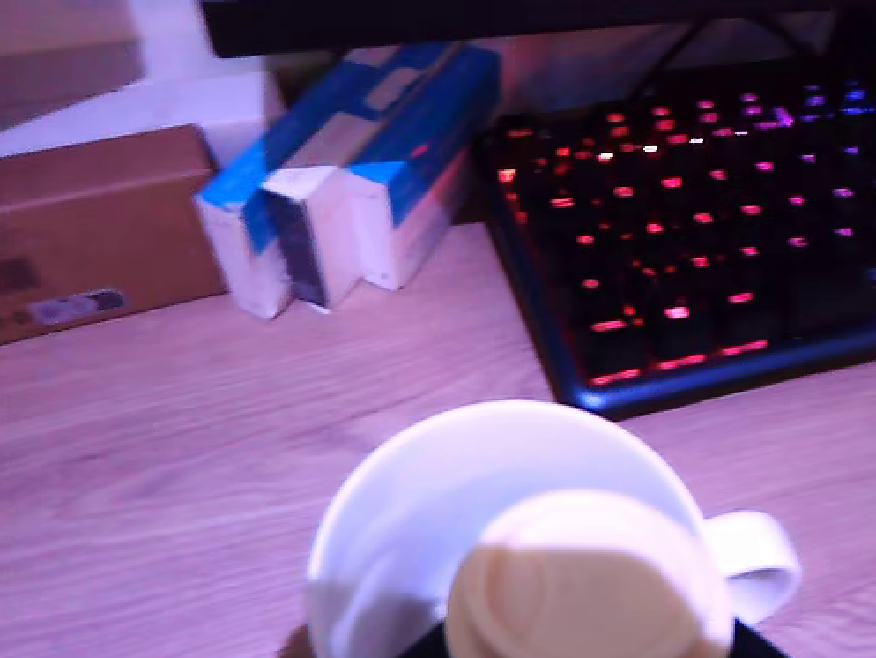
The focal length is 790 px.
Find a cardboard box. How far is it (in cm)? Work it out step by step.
Position in the image: (92, 224)
Opposite edges: (78, 144), (108, 316)
Size in pixels = √((108 - 78)² + (316 - 144)²) = 175 px
Real size ≈ 5.9 cm
Distance = focal length · real size / size in pixels = 790 · 5.9 / 175 = 26.6 cm
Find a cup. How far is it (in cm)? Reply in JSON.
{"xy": [420, 501], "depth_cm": 18.4}
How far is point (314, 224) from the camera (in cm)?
27.1
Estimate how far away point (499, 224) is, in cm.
30.0
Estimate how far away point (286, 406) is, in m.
0.28
